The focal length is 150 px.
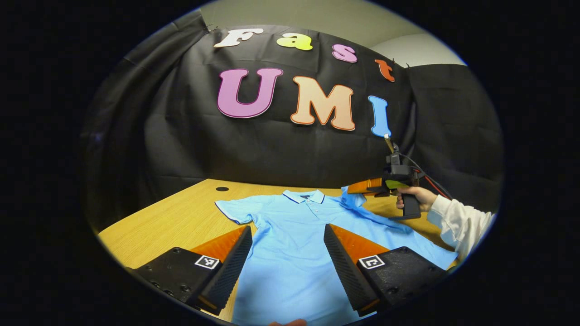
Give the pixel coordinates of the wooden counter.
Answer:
(181, 217)

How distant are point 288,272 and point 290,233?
4.72 inches

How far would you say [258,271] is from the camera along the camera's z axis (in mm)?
152

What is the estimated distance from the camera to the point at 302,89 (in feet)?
1.976

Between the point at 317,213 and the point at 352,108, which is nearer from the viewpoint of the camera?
the point at 317,213

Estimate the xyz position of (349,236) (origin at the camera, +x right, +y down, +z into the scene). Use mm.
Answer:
(54, 72, 110)

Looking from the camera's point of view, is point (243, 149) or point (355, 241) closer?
point (355, 241)

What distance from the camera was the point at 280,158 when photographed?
65.5 centimetres

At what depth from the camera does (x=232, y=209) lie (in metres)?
0.356

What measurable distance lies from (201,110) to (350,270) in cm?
79.0

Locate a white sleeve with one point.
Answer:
[457, 222]

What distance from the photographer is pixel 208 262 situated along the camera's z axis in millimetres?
58

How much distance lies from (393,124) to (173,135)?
1224 mm

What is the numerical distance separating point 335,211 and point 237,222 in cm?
28.5

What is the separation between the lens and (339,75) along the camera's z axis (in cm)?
60.1

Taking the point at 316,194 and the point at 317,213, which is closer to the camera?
the point at 317,213

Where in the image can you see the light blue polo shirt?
(290, 235)

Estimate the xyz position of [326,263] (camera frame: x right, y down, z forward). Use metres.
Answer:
(0.058, 0.176, 0.178)

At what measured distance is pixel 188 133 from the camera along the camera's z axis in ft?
1.882

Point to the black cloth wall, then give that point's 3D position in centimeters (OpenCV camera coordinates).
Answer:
(181, 136), at (-54.9, -17.6, 56.7)

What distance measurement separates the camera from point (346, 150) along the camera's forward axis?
671 mm
